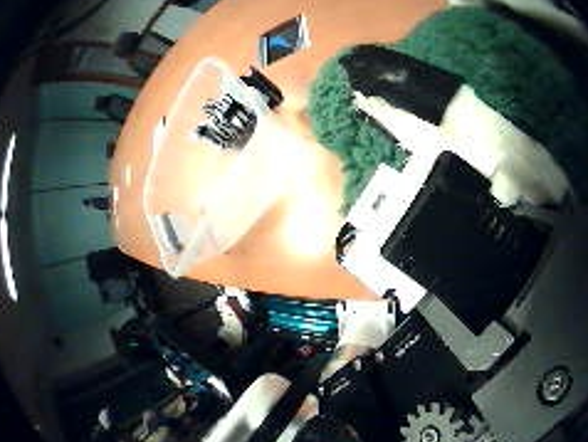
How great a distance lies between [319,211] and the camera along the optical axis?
375mm

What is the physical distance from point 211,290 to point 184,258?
1968 mm

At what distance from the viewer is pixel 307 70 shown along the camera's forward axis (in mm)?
353

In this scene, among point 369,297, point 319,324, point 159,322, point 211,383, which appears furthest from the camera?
point 159,322

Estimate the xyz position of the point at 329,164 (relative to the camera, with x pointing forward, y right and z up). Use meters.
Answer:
(0.353, 0.068, 0.112)

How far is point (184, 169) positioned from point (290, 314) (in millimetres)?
520

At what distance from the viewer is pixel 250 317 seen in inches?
47.88

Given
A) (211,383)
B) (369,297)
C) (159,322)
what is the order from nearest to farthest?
(369,297)
(211,383)
(159,322)

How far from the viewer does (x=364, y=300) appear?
34.3cm

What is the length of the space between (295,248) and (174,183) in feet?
1.352

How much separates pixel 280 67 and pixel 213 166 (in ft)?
1.067

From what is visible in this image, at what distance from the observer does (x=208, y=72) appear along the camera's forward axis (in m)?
0.308

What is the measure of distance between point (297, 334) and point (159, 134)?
1068mm

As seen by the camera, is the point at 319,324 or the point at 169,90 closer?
the point at 319,324

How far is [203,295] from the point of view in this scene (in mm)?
2137

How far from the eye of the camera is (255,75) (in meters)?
0.275

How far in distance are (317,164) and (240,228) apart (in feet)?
0.760

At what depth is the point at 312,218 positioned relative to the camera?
386 mm

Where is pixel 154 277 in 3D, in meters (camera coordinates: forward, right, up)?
(3.191, -2.848, -1.100)

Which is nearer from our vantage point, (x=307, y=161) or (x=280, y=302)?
(x=307, y=161)

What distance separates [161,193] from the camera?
1.620ft

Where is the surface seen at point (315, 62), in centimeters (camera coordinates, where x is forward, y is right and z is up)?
(34.2, 3.8, 35.7)

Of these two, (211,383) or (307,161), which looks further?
(211,383)
